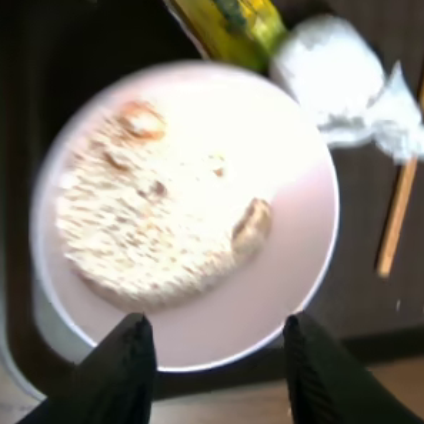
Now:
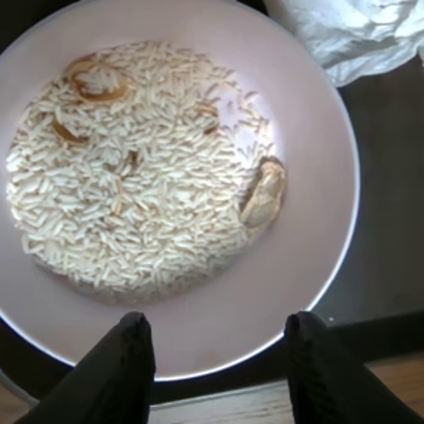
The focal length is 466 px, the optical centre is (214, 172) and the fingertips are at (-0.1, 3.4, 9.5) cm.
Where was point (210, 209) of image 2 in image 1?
[210, 236]
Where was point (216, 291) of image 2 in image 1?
[206, 306]
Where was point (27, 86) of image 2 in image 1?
[91, 120]
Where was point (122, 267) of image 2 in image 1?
[139, 278]
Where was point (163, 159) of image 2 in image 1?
[181, 191]
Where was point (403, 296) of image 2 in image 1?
[346, 322]
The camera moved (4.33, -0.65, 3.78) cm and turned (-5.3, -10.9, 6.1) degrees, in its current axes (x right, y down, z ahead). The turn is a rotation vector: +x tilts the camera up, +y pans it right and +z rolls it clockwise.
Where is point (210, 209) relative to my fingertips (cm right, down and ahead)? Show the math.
Match in image 1: (210, 236)
Lens distortion: small
With the camera's turn undone = (210, 236) rotated by (5.3, 10.9, -6.1) degrees = (304, 189)
Disparity in x = 304 - 210 = 94 px
Pixels from centre = 304 - 214 = 90 px
Depth = (focal length * move right - pixels from centre * move ahead) / disparity = (466 * 4.33 - 90 * 3.78) / 94 = (2017.78 - 340.2) / 94 = 1677.58 / 94 = 17.8 cm
Right of the camera = (x - centre x) * depth / focal length = (210 - 214) * 17.8 / 466 = -0.2 cm
Down from the camera = (y - centre y) * depth / focal length = (209 - 172) * 17.8 / 466 = 1.4 cm
From the fingertips = (right, down, depth) - fingertips = (-0.2, 1.4, 17.8) - (-0.1, 3.4, 9.5) = (-0.1, -2.0, 8.3) cm
Between the fingers? no
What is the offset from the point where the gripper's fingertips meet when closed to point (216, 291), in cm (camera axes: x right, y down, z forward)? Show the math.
Match in image 1: (206, 306)
Lens distortion: small
With the camera's turn undone = (206, 306) rotated by (5.3, 10.9, -6.1) degrees = (307, 258)
Disparity in x = 307 - 216 = 91 px
Pixels from centre = 307 - 214 = 93 px
Depth = (focal length * move right - pixels from centre * move ahead) / disparity = (466 * 4.33 - 93 * 3.78) / 91 = (2017.78 - 351.54) / 91 = 1666.24 / 91 = 18.3 cm
Right of the camera = (x - centre x) * depth / focal length = (216 - 214) * 18.3 / 466 = 0.1 cm
Down from the camera = (y - centre y) * depth / focal length = (291 - 172) * 18.3 / 466 = 4.7 cm
From the fingertips = (right, down, depth) - fingertips = (0.1, 4.7, 18.3) - (-0.1, 3.4, 9.5) = (0.2, 1.3, 8.8) cm
Between the fingers? no
